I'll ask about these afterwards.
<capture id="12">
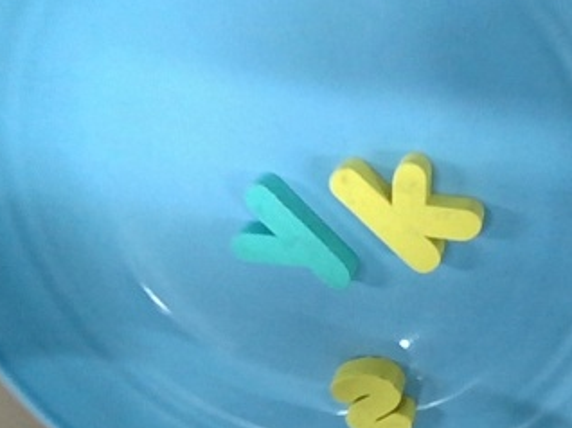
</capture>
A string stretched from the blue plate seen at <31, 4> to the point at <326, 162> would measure 0.078 metres.
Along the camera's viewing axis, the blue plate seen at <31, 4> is 0.173 metres out.
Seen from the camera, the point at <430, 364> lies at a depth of 0.183 metres.
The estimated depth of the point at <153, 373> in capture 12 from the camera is 0.214 metres.
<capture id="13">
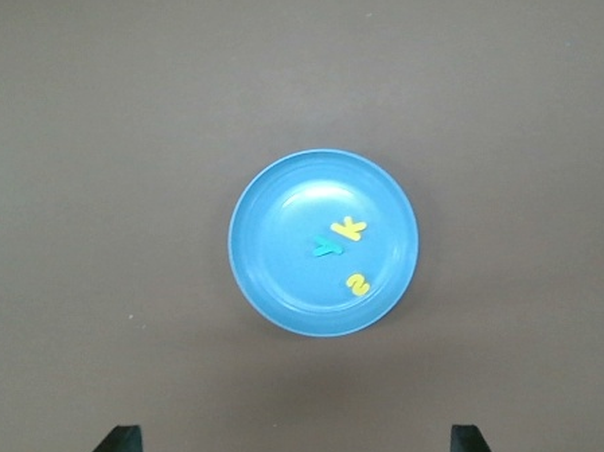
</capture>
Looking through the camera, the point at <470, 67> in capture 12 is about 0.148 metres away.
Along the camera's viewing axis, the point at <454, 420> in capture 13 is 0.572 metres out.
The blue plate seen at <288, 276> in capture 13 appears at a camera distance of 0.564 metres.
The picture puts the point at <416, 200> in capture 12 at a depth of 0.161 metres.
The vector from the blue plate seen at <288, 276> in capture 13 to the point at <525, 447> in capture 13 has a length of 0.332 metres.
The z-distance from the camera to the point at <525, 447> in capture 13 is 0.569 metres.
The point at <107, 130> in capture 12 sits 0.187 metres from the camera.
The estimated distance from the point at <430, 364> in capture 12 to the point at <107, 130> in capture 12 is 0.104 metres.
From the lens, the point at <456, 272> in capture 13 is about 0.562 metres away.
